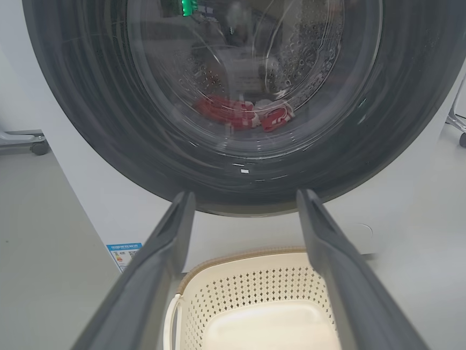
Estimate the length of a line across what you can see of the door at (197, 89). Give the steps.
True span ≈ 41.9 cm
Endpoints: (51, 89), (445, 89)
Apparent span = 445 − 51 = 394 px
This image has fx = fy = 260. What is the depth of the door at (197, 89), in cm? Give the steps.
Depth = focal length × true span / apparent span = 260 × 41.9 / 394 = 27.6 cm
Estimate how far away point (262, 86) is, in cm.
37.3
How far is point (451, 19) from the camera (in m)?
0.252
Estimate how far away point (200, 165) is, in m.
0.331
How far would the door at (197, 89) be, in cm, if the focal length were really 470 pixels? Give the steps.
Depth = focal length × true span / apparent span = 470 × 41.9 / 394 = 50.0 cm
